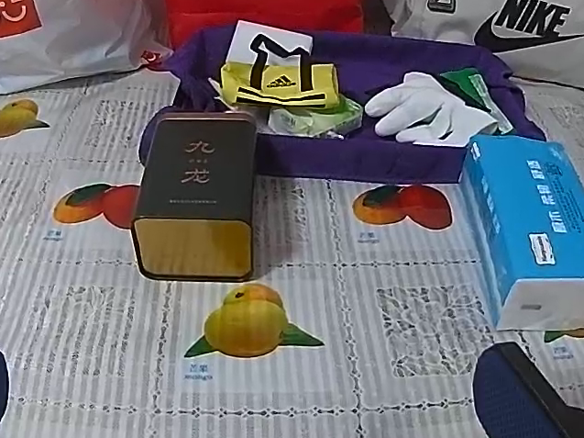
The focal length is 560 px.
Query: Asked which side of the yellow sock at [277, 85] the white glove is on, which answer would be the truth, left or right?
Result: Right
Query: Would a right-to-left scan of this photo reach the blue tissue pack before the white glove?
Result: Yes
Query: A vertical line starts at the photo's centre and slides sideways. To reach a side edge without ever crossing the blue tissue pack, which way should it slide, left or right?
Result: Left
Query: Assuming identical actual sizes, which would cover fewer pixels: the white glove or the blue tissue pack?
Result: The white glove
